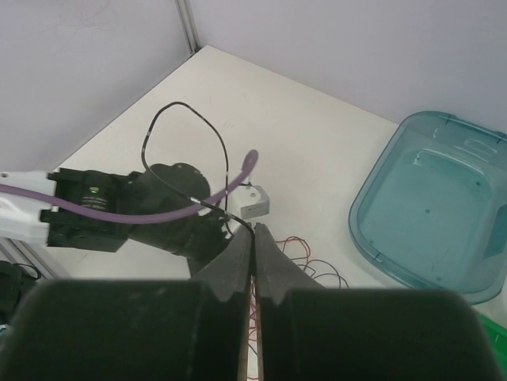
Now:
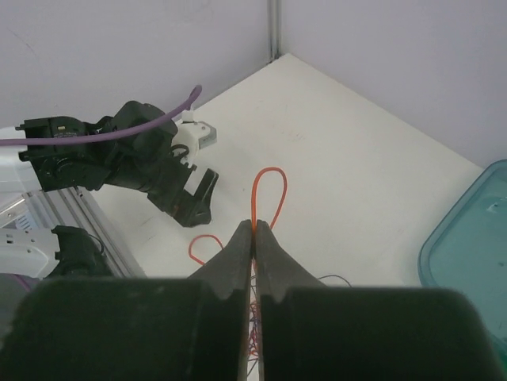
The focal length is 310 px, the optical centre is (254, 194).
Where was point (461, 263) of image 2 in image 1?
[393, 218]
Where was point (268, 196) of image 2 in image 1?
hidden
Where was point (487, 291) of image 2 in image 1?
[418, 239]
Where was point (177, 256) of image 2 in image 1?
[119, 267]
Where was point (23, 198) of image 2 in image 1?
out of view
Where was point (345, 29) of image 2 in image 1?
[252, 13]
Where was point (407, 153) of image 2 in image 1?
[332, 124]
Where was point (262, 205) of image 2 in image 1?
hidden
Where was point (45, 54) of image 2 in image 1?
out of view
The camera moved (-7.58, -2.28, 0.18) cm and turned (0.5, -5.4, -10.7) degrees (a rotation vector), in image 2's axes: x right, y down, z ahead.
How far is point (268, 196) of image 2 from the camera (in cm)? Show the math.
Same point in image 1: hidden, so can't triangulate
Estimated depth ≈ 68.8 cm
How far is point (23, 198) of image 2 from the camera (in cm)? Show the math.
Same point in image 1: out of view, so can't triangulate
Estimated depth ≈ 73.8 cm
